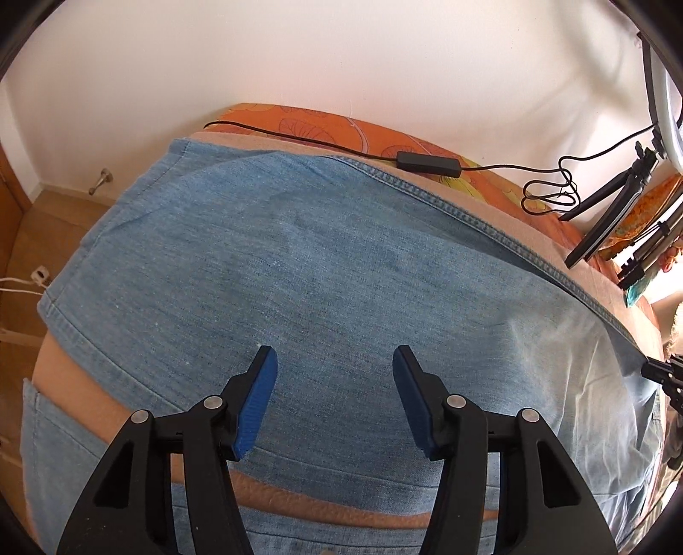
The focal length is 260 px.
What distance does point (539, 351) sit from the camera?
0.511 ft

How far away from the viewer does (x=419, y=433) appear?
7.4cm

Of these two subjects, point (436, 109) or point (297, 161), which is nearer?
point (297, 161)

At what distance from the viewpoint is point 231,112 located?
275 mm

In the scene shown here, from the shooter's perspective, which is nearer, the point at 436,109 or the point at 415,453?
the point at 415,453

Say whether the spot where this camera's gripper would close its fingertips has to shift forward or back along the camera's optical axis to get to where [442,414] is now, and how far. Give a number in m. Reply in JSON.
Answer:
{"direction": "back", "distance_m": 0.059}

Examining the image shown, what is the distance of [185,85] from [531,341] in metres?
0.528

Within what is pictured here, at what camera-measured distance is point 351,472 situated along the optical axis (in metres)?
0.098

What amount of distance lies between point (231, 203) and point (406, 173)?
0.167 meters

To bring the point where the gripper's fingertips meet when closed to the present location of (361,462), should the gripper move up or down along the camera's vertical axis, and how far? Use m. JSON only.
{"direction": "down", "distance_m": 0.050}

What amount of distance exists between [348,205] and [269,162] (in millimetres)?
78

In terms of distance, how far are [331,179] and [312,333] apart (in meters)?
0.127

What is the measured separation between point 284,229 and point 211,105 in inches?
12.18

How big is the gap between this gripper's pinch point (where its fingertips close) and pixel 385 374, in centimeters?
3.1

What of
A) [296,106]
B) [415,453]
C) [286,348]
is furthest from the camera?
[296,106]

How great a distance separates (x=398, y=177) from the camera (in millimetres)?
210

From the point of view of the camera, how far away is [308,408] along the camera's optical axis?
12.2 cm

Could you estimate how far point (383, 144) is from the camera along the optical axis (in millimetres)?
271

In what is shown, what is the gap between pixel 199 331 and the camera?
5.22 inches

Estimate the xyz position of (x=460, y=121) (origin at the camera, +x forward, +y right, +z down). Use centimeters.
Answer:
(25.7, 15.5, -20.3)

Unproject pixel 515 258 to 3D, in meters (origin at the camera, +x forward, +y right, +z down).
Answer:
(0.191, 0.155, -0.022)

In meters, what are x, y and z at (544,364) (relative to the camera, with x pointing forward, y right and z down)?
(0.151, 0.162, 0.064)

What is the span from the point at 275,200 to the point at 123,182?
62.2 cm

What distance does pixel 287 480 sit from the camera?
9.9 cm

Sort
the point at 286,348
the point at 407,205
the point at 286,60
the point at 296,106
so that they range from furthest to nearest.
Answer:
the point at 296,106 → the point at 286,60 → the point at 407,205 → the point at 286,348

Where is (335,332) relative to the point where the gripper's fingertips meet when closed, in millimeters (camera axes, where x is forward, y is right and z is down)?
(15, -1, -7)

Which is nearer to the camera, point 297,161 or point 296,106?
point 297,161
